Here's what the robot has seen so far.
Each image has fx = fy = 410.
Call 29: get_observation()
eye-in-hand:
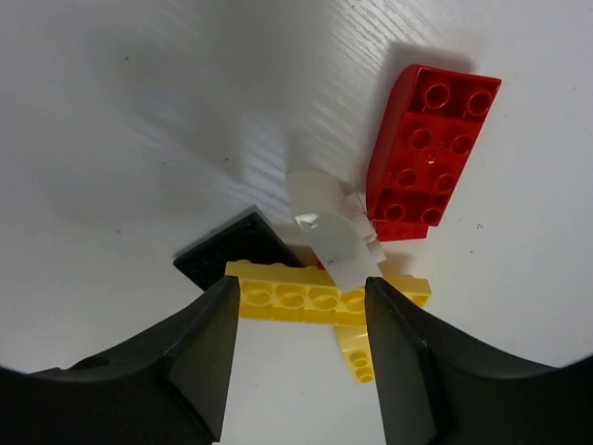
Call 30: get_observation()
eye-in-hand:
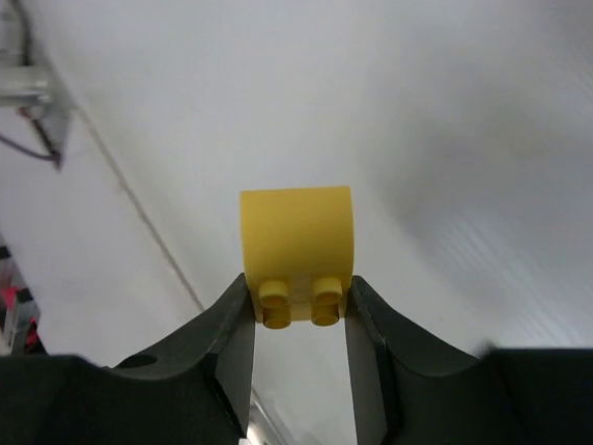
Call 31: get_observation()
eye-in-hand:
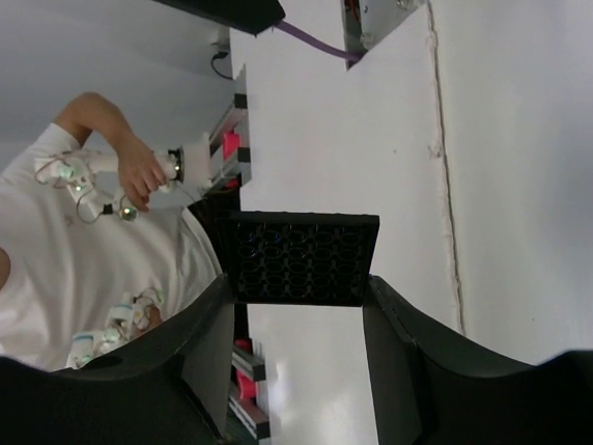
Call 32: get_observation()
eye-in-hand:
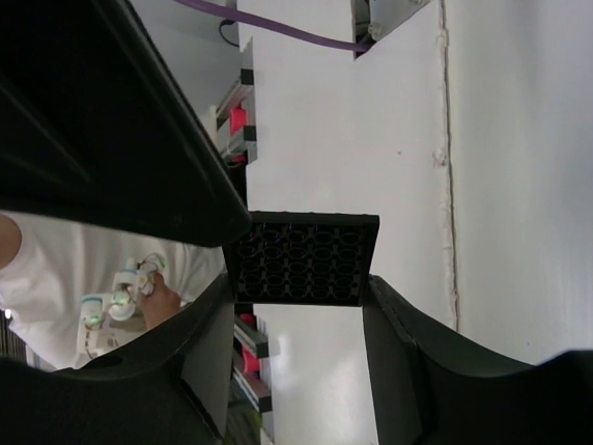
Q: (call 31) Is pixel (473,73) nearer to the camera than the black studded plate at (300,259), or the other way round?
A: the black studded plate at (300,259)
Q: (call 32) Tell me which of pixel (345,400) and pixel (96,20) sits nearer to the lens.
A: pixel (96,20)
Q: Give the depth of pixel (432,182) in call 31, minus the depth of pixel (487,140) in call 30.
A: 11.5 cm
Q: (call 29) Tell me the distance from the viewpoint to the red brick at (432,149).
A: 14.9 cm
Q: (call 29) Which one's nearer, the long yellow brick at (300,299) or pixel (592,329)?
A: the long yellow brick at (300,299)
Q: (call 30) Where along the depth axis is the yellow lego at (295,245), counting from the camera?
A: 11.4 cm
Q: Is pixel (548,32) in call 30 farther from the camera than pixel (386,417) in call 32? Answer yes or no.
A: yes
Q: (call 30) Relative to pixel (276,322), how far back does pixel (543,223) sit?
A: 7.3 cm
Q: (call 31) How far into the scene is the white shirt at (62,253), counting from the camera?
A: 90.5 cm
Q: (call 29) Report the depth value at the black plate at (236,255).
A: 19.4 cm
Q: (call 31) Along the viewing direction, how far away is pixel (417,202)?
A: 34.7 cm
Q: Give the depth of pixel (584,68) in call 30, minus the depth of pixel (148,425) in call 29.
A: 11.7 cm
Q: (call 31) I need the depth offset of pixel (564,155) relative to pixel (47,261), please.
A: -65.7 cm
